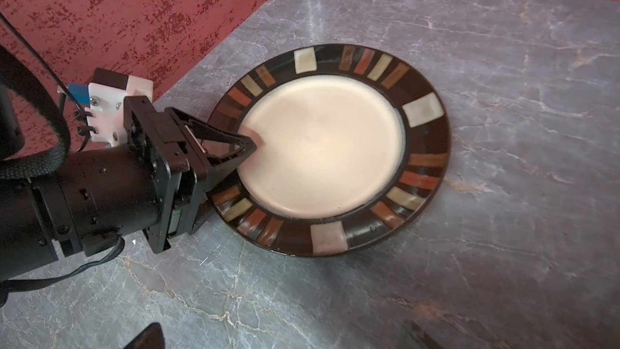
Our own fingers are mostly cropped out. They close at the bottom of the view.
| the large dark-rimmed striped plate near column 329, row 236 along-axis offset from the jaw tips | 0.097 metres |
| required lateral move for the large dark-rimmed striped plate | right |
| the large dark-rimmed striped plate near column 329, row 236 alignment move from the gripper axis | 0.043 metres to the right; 0.024 metres down |
